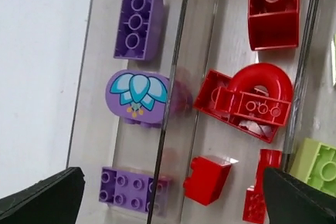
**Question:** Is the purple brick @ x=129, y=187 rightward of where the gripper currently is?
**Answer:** No.

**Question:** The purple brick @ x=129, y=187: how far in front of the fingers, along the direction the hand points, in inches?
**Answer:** About 1.9 in along the axis.

